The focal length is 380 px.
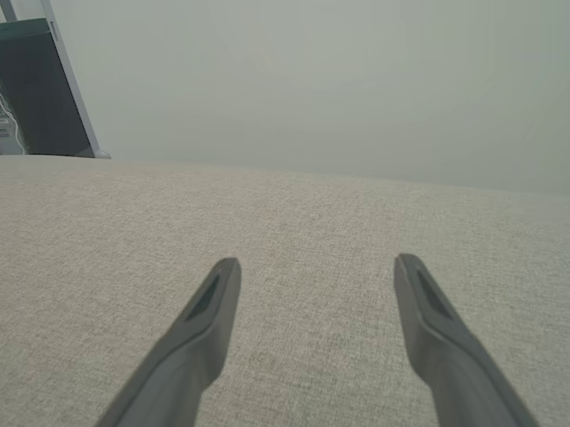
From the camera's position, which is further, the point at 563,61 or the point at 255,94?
the point at 255,94

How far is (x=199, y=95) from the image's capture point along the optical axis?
28.58 inches

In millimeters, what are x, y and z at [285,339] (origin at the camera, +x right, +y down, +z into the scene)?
(0, 58, 174)

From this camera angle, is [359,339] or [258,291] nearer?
[359,339]

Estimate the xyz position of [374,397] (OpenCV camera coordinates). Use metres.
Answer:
(0.035, 0.072, 0.144)

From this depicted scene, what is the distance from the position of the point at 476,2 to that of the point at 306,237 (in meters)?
0.442

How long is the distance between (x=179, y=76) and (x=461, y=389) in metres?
0.748

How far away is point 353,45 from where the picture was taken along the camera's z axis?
0.576 meters

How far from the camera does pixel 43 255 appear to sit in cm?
25.9

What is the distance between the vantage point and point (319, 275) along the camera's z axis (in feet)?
0.700

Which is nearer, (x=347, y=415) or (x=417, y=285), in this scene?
(x=417, y=285)

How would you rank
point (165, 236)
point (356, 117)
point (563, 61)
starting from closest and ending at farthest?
point (165, 236)
point (563, 61)
point (356, 117)

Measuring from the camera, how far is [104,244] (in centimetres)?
26.5

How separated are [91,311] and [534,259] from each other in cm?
24.8

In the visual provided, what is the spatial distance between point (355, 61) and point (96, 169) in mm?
392

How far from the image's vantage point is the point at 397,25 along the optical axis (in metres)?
0.540

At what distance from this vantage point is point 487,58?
0.513 m

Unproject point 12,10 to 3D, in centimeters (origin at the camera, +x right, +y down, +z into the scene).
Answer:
(-109.9, -81.9, 163.0)

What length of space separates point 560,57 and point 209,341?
23.27 inches

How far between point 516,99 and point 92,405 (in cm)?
59.1

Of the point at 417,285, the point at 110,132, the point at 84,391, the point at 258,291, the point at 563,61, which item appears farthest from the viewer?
the point at 110,132

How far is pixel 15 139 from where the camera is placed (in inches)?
56.03

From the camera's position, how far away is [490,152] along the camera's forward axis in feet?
1.858
